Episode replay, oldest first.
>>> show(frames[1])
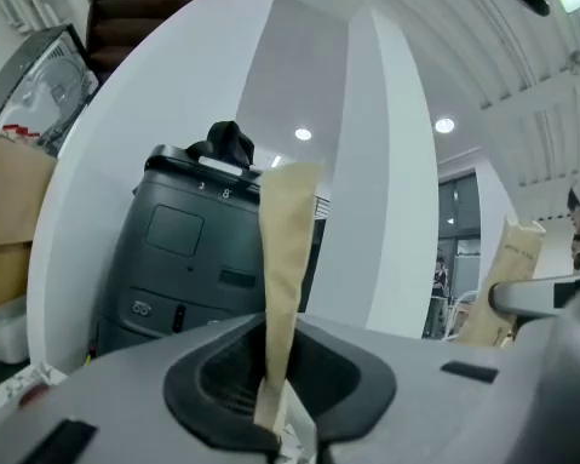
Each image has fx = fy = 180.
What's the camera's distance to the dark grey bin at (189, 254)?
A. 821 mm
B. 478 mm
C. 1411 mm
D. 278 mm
B
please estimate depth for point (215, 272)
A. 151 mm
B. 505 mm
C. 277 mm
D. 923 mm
B
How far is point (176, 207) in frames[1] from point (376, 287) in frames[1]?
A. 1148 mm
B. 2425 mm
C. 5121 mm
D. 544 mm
D
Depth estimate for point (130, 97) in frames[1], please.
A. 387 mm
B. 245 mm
A
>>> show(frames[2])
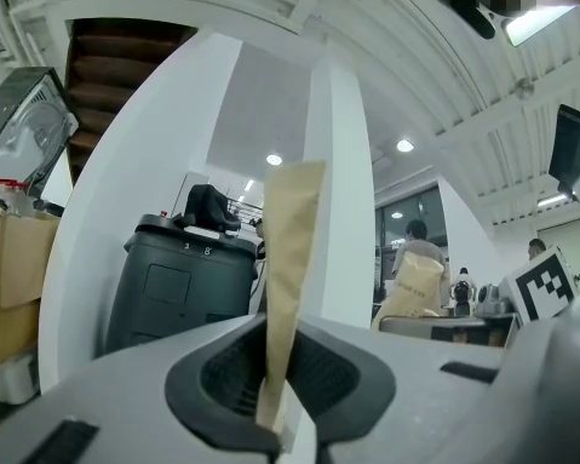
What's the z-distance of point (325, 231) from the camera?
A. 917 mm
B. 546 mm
B
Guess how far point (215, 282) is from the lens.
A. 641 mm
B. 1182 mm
A
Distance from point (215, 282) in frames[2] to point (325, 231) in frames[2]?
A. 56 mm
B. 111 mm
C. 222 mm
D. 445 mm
D
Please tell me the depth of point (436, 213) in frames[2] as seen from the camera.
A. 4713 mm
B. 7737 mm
A
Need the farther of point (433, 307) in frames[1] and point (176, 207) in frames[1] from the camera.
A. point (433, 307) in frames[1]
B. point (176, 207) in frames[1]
A
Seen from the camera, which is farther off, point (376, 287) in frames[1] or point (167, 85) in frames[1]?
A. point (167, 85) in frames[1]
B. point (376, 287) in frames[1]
A
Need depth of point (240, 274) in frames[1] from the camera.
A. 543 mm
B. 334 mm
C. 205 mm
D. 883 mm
A
